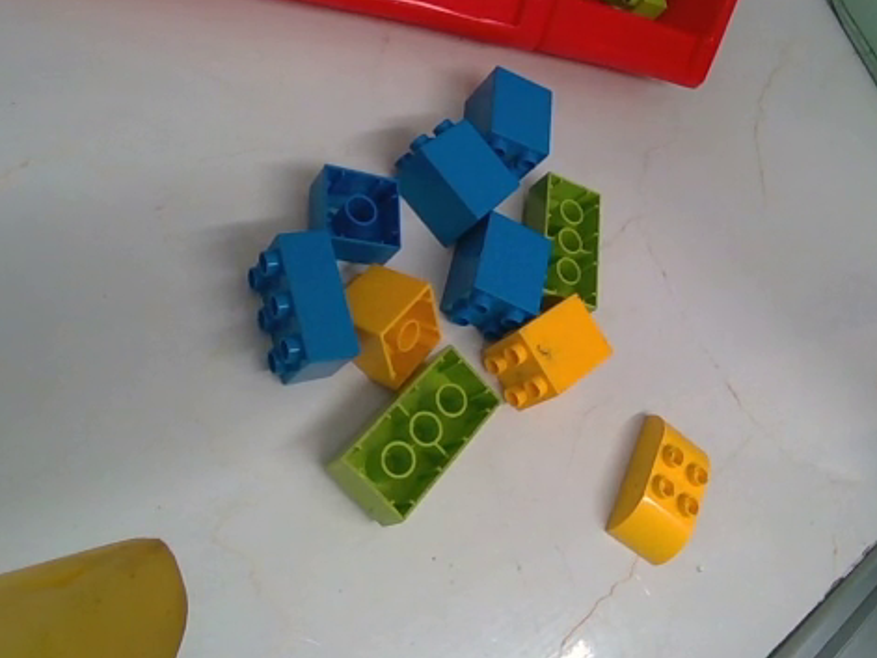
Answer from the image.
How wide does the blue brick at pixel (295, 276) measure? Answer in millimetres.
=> 32
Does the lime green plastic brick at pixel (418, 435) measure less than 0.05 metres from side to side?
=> Yes
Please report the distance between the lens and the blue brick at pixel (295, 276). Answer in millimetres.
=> 253
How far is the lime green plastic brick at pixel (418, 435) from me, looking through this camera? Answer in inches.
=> 11.1
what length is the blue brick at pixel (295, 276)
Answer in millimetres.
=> 53
